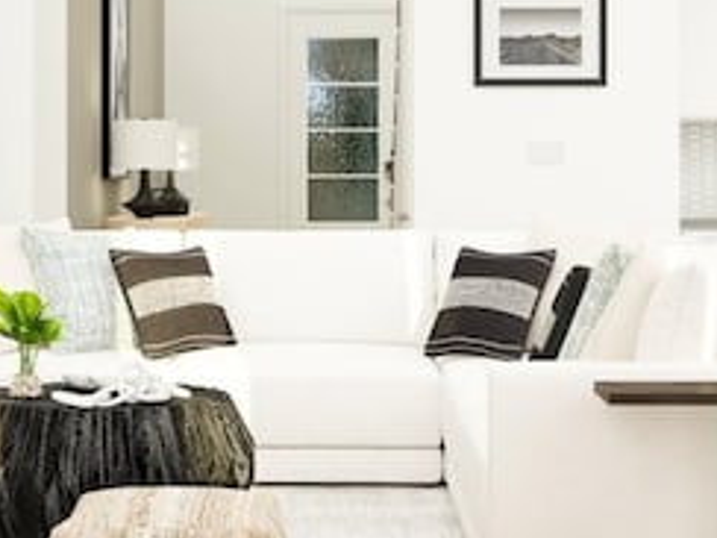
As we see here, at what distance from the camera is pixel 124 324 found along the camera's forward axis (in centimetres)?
561

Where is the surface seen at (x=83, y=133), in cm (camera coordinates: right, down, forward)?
(-148, -73, 852)

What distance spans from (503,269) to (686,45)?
257cm

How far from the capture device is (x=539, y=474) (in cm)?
362

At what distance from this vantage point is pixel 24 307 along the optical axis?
163 inches

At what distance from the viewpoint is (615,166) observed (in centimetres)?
722

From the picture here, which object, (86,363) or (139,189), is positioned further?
(139,189)

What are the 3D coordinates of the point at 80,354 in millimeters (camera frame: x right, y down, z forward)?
(-948, 291, 5444)

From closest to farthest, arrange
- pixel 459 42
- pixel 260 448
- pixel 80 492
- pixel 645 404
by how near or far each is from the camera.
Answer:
1. pixel 645 404
2. pixel 80 492
3. pixel 260 448
4. pixel 459 42

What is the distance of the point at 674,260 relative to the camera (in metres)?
4.15

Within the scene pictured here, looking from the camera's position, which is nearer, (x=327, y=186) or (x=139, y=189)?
(x=139, y=189)

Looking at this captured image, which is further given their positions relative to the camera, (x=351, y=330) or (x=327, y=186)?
(x=327, y=186)

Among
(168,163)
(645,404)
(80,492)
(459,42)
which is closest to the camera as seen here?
(645,404)

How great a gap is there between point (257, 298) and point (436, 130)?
5.62ft

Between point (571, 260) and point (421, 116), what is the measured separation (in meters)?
1.89

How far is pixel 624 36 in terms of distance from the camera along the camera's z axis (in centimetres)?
717

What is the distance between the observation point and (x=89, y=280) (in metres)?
5.54

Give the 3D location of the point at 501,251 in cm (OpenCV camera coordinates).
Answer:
(51, -6, 574)

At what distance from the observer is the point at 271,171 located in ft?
38.7

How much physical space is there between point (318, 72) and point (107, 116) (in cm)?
293

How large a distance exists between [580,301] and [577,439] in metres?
1.30

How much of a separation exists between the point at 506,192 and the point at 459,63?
62 centimetres

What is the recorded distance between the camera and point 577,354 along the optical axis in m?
4.62
